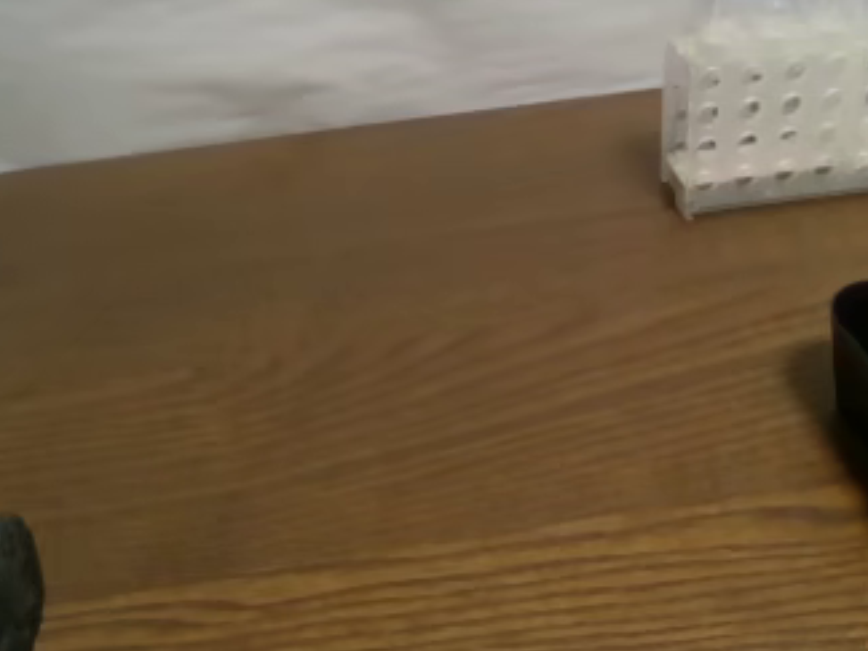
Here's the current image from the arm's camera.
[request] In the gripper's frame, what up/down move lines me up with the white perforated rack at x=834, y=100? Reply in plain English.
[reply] For the arm to point straight at the white perforated rack at x=834, y=100, its up/down shift in the end effector's frame is 5.2 cm down.
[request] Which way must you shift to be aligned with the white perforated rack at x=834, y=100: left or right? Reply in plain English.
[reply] For alignment with the white perforated rack at x=834, y=100, the direction of travel is right.
